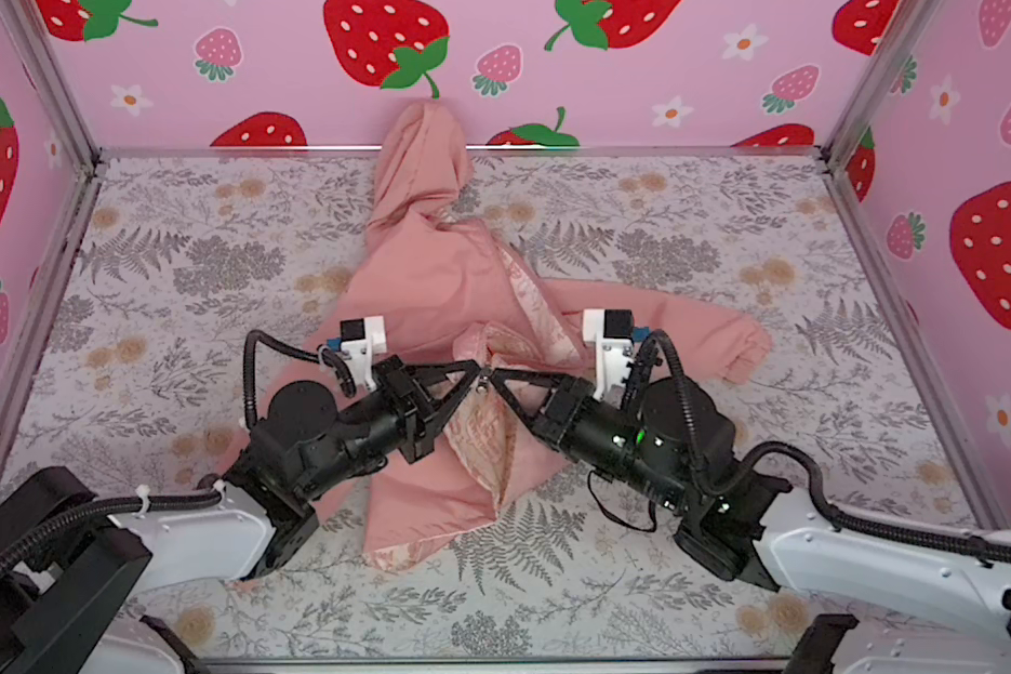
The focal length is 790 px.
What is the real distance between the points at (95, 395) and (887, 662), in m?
0.86
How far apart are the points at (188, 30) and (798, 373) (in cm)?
93.4
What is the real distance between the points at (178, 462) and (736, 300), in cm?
74.6
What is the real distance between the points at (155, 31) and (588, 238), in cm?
68.2
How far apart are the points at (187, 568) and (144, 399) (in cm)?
44.3
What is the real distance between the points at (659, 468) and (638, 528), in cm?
9.1
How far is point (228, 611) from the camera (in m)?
0.82
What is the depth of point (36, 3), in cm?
106.7
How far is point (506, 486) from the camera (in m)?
0.83
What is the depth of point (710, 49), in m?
1.14
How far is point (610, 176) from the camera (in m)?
1.21
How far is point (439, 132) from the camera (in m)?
1.09
